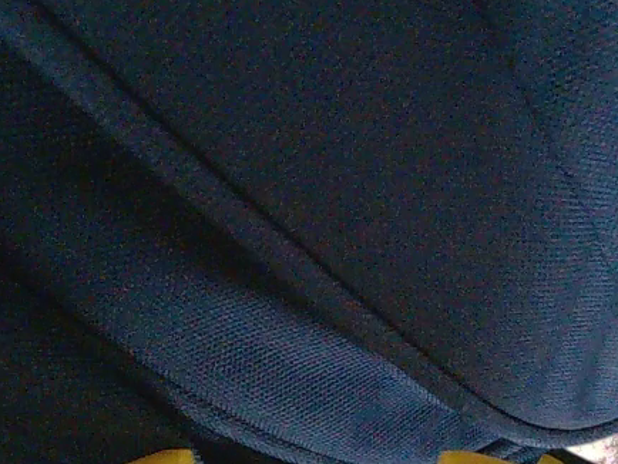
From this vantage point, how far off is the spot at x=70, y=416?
I'd estimate 0.081 m.
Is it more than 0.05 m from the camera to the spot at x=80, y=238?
Yes.
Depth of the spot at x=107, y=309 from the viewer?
That's 0.081 m.
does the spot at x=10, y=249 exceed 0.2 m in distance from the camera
No.
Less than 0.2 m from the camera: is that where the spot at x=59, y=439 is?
Yes.
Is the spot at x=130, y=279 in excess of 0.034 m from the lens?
Yes.
